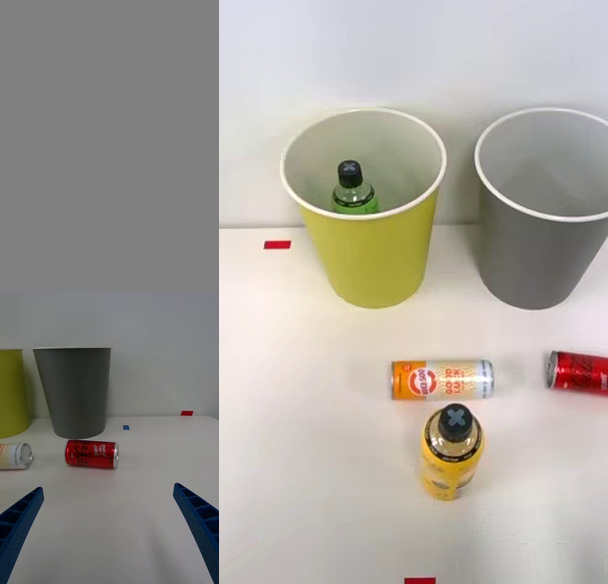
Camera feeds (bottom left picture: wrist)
Width-wise, the red can at <91, 454> comes in at 5.5 cm.
In camera coordinates, the red can at <91, 454> has a depth of 35.1 cm.
The actual distance between the red can at <91, 454> and the gray bin at <75, 392> is close to 17.3 cm.
